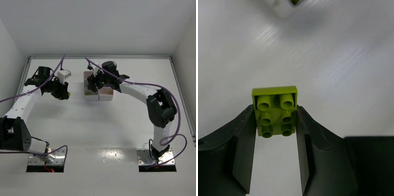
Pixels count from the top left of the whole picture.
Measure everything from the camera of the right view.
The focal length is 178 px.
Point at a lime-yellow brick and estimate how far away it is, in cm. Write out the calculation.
Position in the image: (275, 110)
Edge pixels: (255, 113), (296, 110)
Apparent size = √((296 - 255)² + (113 - 110)²) = 41 px
Physical size ≈ 3.1 cm
Distance = focal length · physical size / apparent size = 178 · 3.1 / 41 = 13.5 cm
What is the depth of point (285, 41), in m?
0.284
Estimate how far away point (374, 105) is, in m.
0.336
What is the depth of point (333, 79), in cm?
31.1
